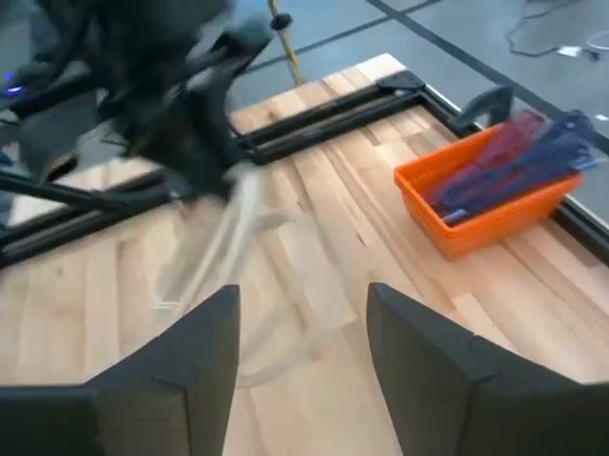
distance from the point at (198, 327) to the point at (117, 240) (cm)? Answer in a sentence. My estimate is 58.7 centimeters.
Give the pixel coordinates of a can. I can't answer that: there isn't a can in the photo.
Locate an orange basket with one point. (489, 190)
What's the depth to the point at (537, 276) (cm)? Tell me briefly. 45.1 centimeters, roughly.
